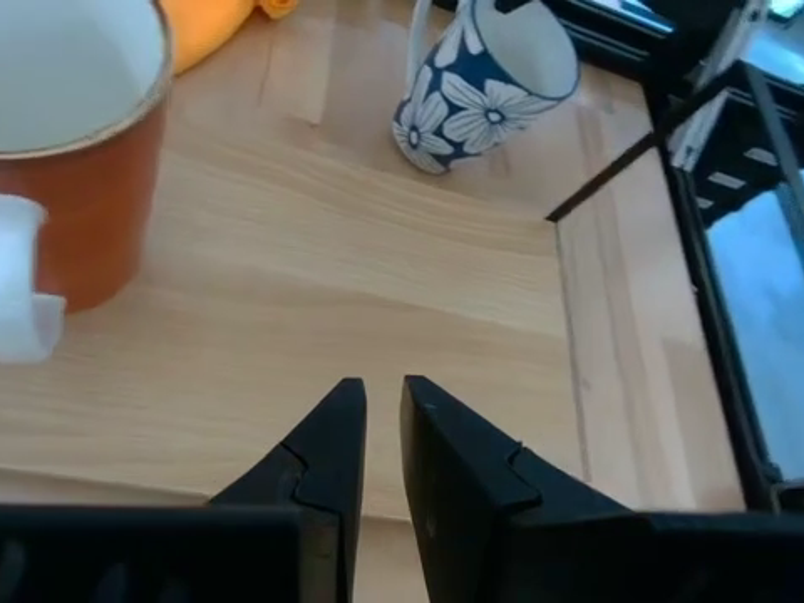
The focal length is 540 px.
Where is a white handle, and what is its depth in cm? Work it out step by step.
Position in the image: (12, 312)
Endpoints: (14, 196), (14, 362)
Span in pixels = 362 - 196 = 166 px
True span ≈ 4.6 cm
Distance = focal length * true span / span in pixels = 540 * 4.6 / 166 = 15.0 cm
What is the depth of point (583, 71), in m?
0.547
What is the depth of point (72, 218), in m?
0.166
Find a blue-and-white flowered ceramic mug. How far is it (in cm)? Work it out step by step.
Position in the image: (494, 76)
Endpoints: (407, 87), (575, 87)
Span in pixels = 575 - 407 = 168 px
True span ≈ 10.5 cm
Distance = focal length * true span / span in pixels = 540 * 10.5 / 168 = 33.8 cm
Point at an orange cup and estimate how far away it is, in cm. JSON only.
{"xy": [15, 153], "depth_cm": 13.4}
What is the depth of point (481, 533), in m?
0.063
